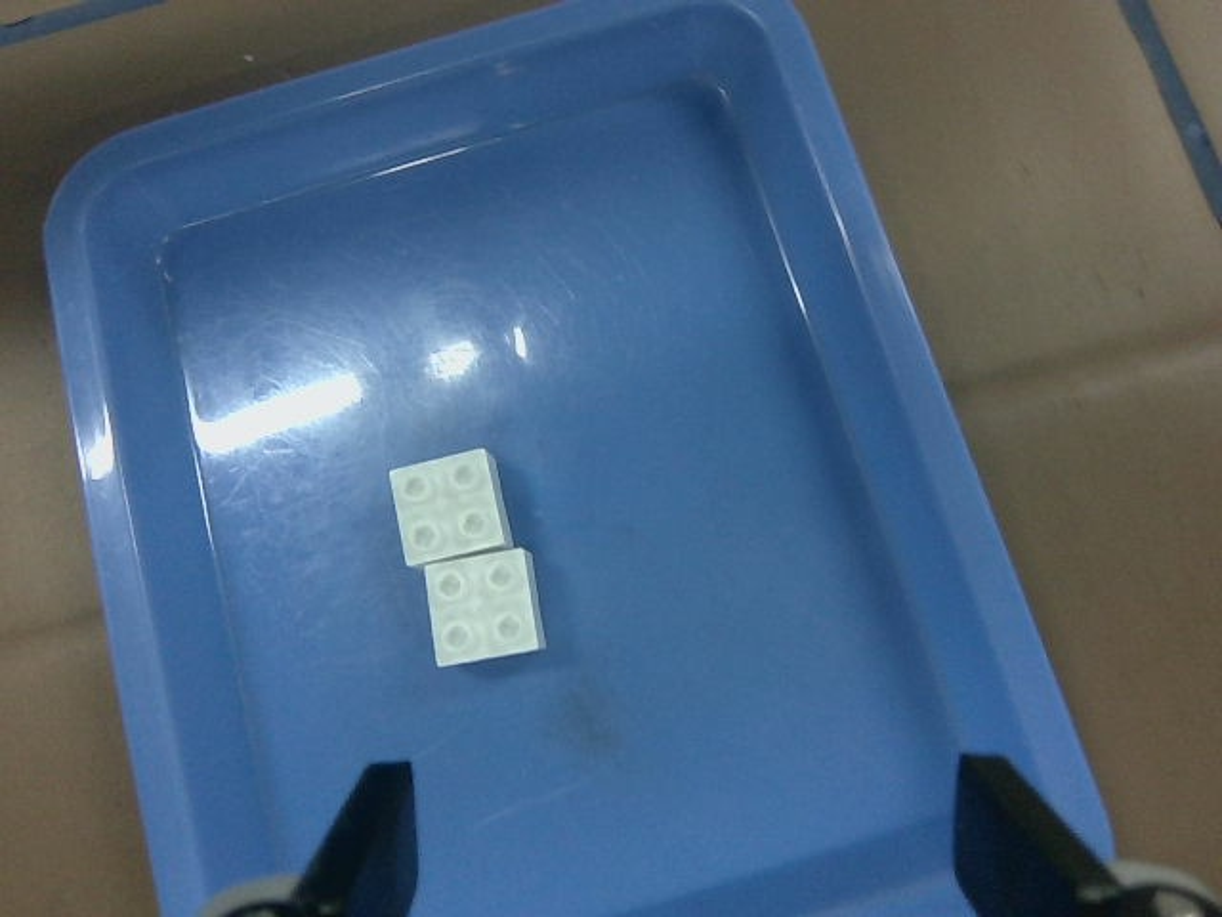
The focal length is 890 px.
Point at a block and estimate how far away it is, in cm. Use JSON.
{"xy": [482, 597], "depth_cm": 27.3}
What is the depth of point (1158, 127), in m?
0.32
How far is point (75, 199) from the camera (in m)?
0.30
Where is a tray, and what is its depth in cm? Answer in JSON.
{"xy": [569, 237], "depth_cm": 31.7}
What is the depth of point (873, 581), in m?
0.29
